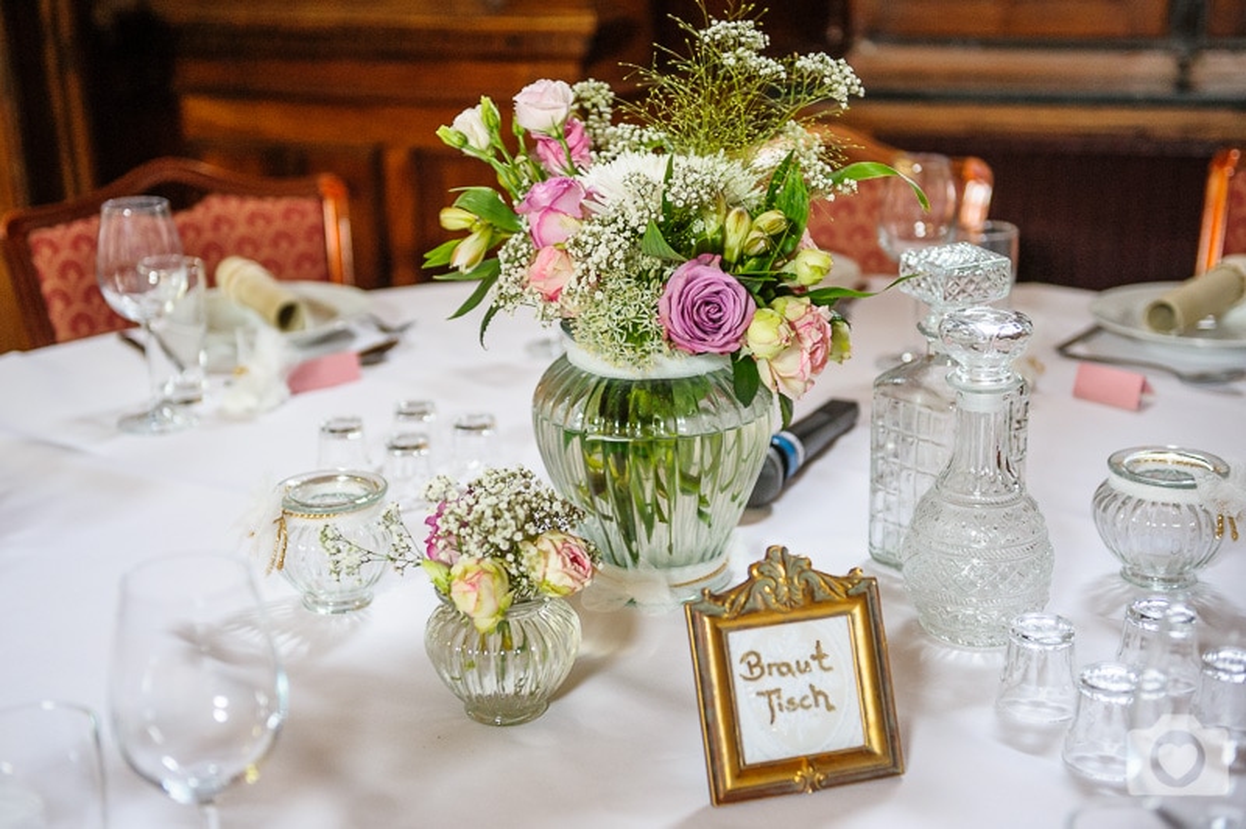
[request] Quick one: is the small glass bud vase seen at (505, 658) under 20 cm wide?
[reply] yep
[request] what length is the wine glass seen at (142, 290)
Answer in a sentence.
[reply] My estimate is 22 cm.
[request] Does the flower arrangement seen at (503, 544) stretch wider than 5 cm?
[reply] yep
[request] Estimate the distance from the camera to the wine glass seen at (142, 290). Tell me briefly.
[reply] About 188 cm.
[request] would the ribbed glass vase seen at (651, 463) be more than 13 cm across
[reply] yep
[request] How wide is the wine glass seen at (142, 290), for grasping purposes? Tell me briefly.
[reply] Approximately 8 cm.
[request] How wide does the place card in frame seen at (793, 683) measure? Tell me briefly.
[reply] Best guess: 12 cm.
